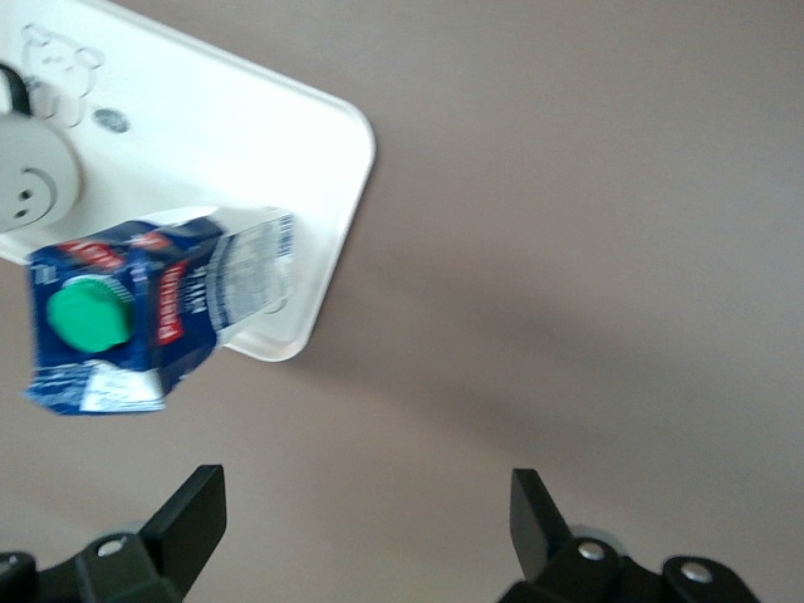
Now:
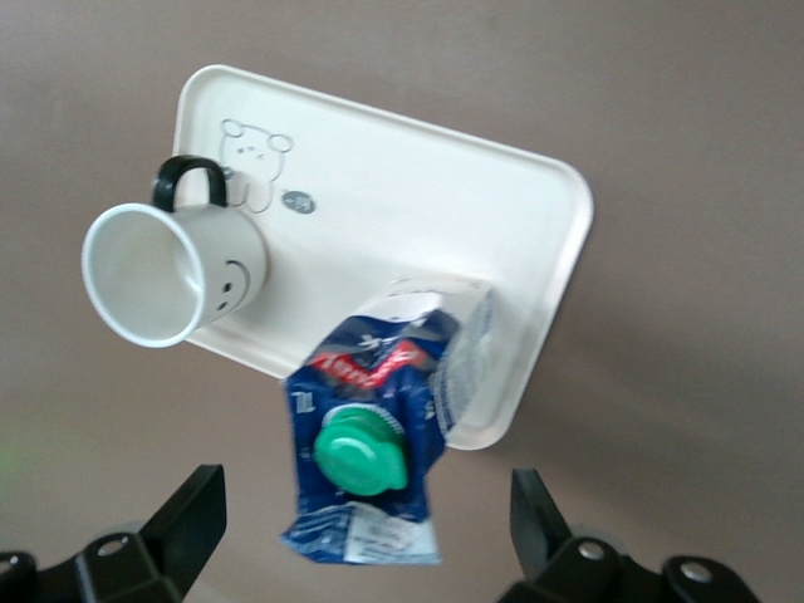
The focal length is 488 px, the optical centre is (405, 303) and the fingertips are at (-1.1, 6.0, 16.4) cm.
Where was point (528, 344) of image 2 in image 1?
[322, 267]
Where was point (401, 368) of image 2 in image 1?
[136, 249]
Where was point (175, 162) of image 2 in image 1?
out of view
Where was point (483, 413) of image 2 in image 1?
[287, 329]
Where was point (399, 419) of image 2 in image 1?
[129, 290]
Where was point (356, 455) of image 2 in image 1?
[77, 313]
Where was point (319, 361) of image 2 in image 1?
[69, 244]
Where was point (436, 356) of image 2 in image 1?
[184, 248]
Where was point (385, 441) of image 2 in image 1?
[104, 303]
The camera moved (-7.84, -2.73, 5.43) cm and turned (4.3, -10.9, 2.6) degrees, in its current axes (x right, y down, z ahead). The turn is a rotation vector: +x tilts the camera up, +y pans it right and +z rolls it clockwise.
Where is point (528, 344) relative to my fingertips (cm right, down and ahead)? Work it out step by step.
In image 1: (322, 267)
Lens distortion: small
With the camera's turn undone = (322, 267) rotated by (-4.3, 10.9, -2.6) degrees = (415, 306)
Parallax in x = 415 - 528 = -113 px
Pixels from centre = 415 - 405 = 10 px
Depth = (focal length * move right - pixels from centre * move ahead) / parallax = (488 * (-7.84) - 10 * 5.43) / (-113) = (-3825.92 - 54.3) / (-113) = -3880.22 / (-113) = 34.3 cm
Right of the camera = (x - centre x) * depth / focal length = (528 - 405) * 34.3 / 488 = 8.6 cm
Down from the camera = (y - centre y) * depth / focal length = (344 - 303) * 34.3 / 488 = 2.9 cm
Offset = (right, down, depth) - fingertips = (8.6, 2.9, 34.3) - (-1.1, 6.0, 16.4) = (9.7, -3.1, 17.9) cm
Would the fingertips close on that exact spot? no
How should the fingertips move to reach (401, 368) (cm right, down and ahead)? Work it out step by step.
In image 1: (136, 249)
Lens distortion: small
With the camera's turn undone = (136, 249) rotated by (-4.3, 10.9, -2.6) degrees = (246, 298)
Parallax in x = 246 - 401 = -155 px
Pixels from centre = 246 - 405 = -159 px
Depth = (focal length * move right - pixels from centre * move ahead) / parallax = (488 * (-7.84) - (-159) * 5.43) / (-155) = (-3825.92 - (-863.37)) / (-155) = -2962.55 / (-155) = 19.1 cm
Right of the camera = (x - centre x) * depth / focal length = (401 - 405) * 19.1 / 488 = -0.2 cm
Down from the camera = (y - centre y) * depth / focal length = (368 - 303) * 19.1 / 488 = 2.5 cm
Offset = (right, down, depth) - fingertips = (-0.2, 2.5, 19.1) - (-1.1, 6.0, 16.4) = (0.9, -3.5, 2.7) cm
Would the fingertips close on that exact spot? no
